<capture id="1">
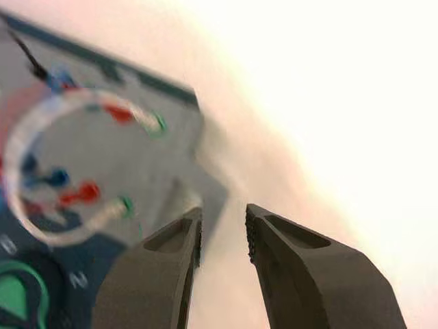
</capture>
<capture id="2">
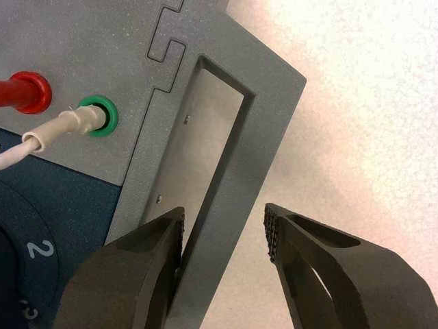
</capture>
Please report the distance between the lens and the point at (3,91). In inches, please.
3.3 in

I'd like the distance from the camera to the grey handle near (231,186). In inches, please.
4.2 in

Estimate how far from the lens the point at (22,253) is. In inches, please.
4.2 in

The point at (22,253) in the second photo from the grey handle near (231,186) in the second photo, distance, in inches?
3.3 in

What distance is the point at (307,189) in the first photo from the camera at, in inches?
11.0 in

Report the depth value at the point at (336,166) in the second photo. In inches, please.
7.7 in

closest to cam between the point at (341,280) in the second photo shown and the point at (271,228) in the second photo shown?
the point at (341,280) in the second photo shown

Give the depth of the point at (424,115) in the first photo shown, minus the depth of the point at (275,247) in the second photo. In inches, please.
6.2 in

